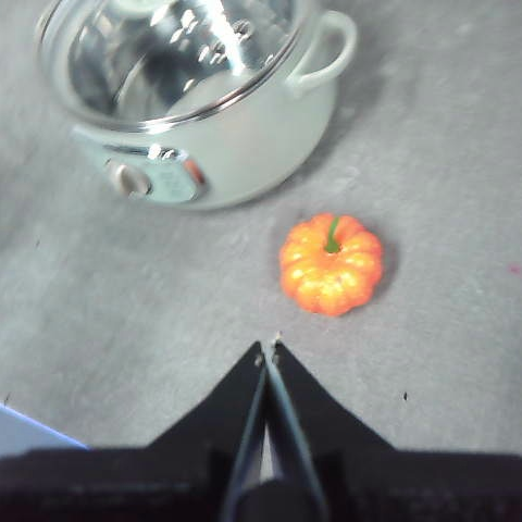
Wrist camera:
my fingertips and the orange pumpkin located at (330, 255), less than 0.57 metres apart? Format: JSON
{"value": true}
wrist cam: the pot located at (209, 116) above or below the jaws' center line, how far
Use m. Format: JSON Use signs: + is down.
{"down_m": -0.040}
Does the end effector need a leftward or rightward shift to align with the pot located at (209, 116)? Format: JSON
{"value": "left"}
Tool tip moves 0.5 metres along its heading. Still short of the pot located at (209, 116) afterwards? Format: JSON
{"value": false}
